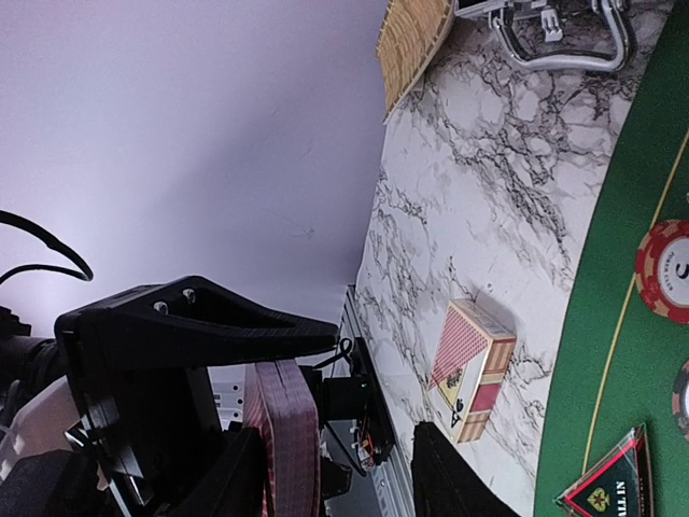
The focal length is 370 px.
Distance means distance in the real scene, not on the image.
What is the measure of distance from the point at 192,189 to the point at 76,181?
20.5 centimetres

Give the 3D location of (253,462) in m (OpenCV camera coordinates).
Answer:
(-0.020, 0.051, 0.080)

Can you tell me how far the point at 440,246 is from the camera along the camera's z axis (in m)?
0.332

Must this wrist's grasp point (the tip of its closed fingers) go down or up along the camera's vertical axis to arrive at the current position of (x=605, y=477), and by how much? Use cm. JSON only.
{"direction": "down", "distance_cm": 5.3}

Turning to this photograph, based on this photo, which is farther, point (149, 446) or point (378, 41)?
point (378, 41)

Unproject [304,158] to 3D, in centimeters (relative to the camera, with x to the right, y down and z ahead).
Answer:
(-4.7, -14.5, 54.3)

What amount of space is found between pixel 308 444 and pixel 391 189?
0.412 m

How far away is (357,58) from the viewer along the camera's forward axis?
1.558 ft

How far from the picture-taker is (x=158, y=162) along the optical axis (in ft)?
1.668

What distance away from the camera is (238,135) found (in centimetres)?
51.0

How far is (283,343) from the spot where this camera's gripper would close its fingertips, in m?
0.037

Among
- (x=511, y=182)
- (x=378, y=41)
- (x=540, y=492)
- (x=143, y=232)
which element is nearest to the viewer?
(x=540, y=492)

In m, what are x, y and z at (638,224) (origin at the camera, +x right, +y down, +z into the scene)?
(0.137, -0.014, 0.128)

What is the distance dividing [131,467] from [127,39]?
532mm

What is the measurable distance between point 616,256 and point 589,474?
108 millimetres

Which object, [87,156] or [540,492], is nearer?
[540,492]

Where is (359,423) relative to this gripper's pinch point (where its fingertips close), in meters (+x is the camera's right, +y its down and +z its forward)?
(0.034, 0.196, 0.414)

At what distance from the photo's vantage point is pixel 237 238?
1.957 ft

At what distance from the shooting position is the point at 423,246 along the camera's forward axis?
14.59 inches

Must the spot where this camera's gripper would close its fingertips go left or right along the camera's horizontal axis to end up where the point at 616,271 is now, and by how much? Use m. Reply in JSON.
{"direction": "right", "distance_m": 0.132}

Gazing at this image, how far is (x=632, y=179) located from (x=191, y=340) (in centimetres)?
19.5

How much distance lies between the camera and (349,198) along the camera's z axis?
58.6 centimetres

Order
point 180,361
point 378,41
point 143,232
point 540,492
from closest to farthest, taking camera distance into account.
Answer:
point 180,361 → point 540,492 → point 378,41 → point 143,232

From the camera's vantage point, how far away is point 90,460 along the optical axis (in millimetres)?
86

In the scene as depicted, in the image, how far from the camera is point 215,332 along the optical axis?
0.370ft

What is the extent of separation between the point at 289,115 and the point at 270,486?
49.9cm

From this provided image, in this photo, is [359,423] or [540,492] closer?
[540,492]
